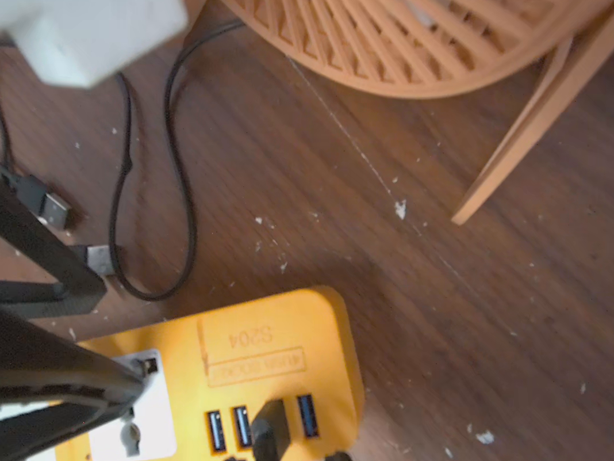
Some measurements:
Given pixel [439, 233] and the power strip at [243, 364], the farther one from the lens is pixel [439, 233].
The 3D distance between the black USB plug at [269, 429] and the power strip at [243, 364] comes to 2.3 centimetres.
Between pixel [2, 114] and pixel [409, 353], the distance is 21.9 centimetres.
Looking through the camera, the black USB plug at [269, 429] is about 10.0 centimetres away.
Pixel [347, 365] is at a depth of 11.8 centimetres.
